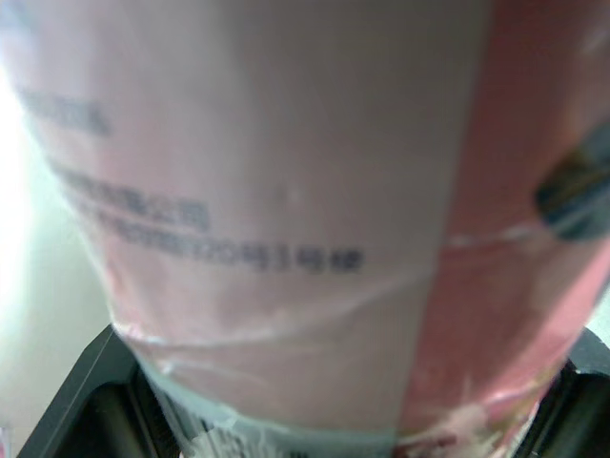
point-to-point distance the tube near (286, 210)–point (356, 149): 1.9 cm
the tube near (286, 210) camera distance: 7.2 cm
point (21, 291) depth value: 14.3 cm
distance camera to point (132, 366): 6.2 cm
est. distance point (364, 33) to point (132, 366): 7.3 cm
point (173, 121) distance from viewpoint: 8.1 cm
